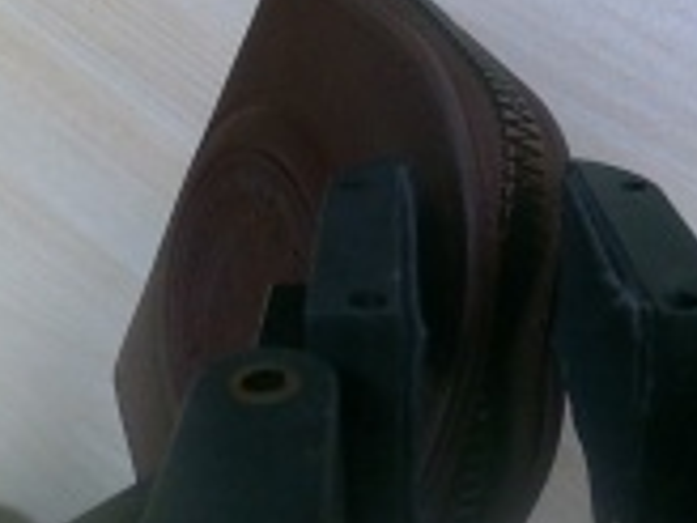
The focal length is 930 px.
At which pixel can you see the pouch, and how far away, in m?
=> (325,129), 0.11 m
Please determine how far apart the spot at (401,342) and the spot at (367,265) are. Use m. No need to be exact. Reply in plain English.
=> They're about 0.01 m apart.
